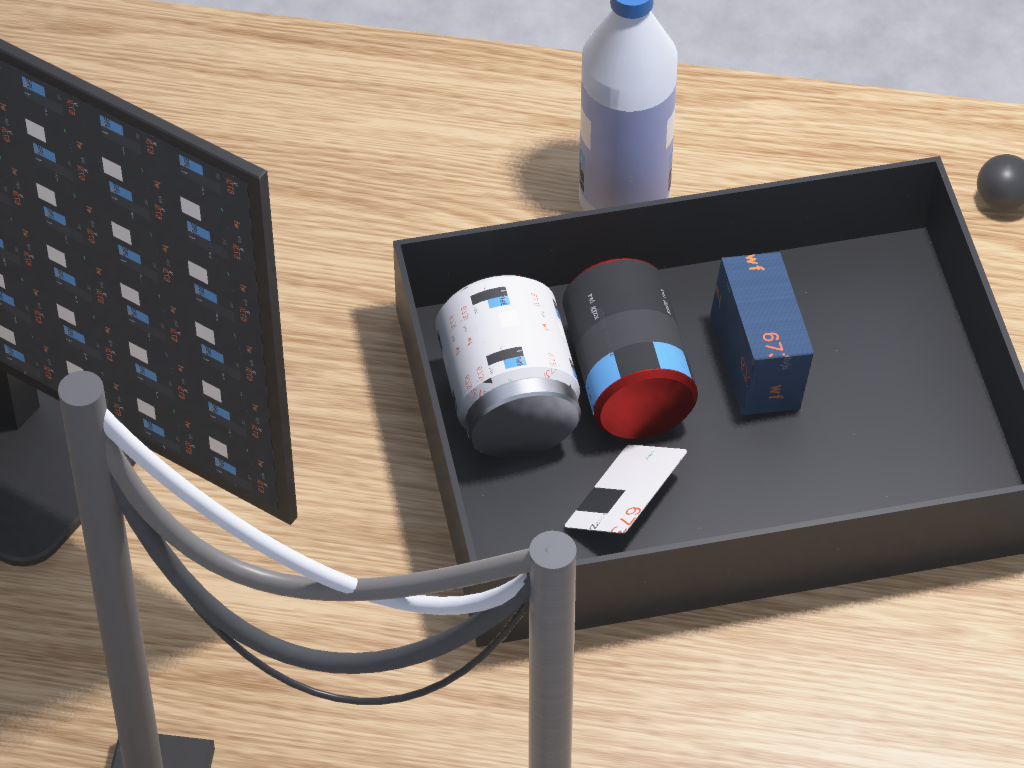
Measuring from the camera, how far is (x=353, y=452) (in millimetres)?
2321

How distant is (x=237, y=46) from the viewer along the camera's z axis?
8.420ft

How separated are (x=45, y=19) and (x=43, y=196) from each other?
55.8 cm

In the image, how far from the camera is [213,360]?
207.7 centimetres

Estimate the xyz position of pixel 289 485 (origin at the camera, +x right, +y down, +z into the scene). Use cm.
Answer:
(-14.3, 6.5, 213.8)

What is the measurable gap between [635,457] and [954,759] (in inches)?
12.32

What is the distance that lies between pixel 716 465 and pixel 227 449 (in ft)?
1.20

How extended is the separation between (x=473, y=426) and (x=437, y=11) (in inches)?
54.48

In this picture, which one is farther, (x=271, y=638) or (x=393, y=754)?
(x=393, y=754)

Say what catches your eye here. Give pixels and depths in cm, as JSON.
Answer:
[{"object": "box", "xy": [761, 333], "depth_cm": 230.0}, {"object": "ball", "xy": [1002, 183], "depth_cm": 242.7}]

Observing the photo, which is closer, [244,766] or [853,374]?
[244,766]

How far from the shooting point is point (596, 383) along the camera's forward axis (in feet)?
7.50

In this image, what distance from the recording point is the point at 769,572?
2.22 metres

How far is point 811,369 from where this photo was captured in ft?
7.75

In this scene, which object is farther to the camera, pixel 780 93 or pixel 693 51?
pixel 693 51

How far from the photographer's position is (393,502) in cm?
229.4

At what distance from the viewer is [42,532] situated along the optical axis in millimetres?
2266

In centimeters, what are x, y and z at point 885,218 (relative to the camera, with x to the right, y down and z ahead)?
(27.3, -12.1, 242.8)
